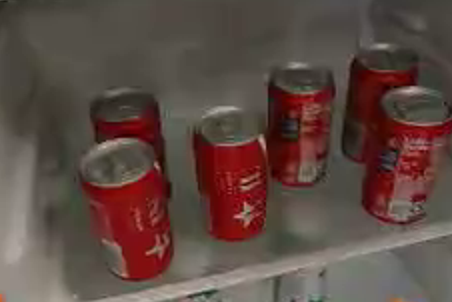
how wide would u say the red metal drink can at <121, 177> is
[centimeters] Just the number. 5.4
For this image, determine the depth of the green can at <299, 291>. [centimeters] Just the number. 51.7
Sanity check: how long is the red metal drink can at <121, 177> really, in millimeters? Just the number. 109
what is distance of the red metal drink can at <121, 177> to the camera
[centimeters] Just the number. 32.7
